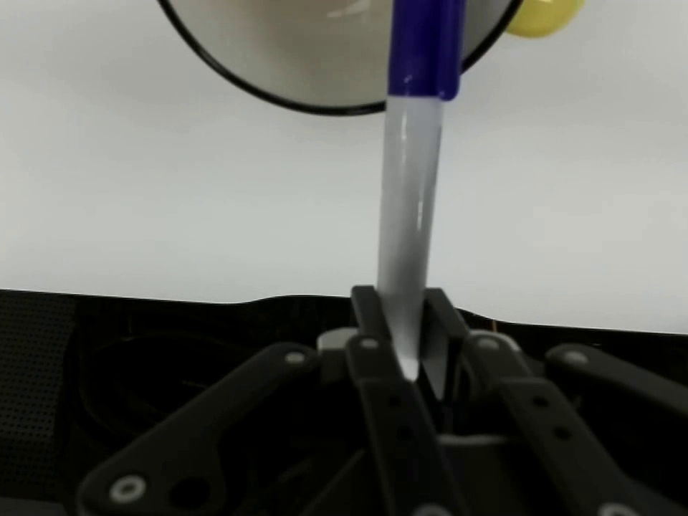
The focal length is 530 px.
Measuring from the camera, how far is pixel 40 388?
72.6cm

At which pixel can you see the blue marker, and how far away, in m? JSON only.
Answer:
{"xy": [410, 185], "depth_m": 0.147}

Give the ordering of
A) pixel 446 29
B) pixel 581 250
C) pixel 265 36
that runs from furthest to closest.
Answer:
pixel 581 250 → pixel 265 36 → pixel 446 29

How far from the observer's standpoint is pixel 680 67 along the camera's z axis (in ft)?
0.837

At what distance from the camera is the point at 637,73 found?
0.259 meters

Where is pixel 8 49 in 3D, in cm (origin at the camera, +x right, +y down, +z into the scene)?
(-17.0, -10.6, 25.6)

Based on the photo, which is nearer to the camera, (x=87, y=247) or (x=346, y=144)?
(x=346, y=144)

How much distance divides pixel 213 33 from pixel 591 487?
0.145 m

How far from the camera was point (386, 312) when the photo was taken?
162 millimetres

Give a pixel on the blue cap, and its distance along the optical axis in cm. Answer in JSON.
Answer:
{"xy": [425, 50], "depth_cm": 13.4}

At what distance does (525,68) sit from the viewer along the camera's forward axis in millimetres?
258

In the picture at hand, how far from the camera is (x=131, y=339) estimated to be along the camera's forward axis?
0.549 meters

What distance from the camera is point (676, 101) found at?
27.2 centimetres

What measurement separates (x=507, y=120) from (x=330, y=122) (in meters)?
0.094

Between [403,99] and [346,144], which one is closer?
[403,99]

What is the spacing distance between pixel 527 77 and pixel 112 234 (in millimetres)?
309

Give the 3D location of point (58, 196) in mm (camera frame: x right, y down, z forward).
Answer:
(-203, -44, 360)

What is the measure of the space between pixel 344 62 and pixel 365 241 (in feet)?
0.709

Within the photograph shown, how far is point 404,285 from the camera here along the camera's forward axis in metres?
0.158

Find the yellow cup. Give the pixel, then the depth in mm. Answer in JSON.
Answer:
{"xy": [304, 58], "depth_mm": 176}
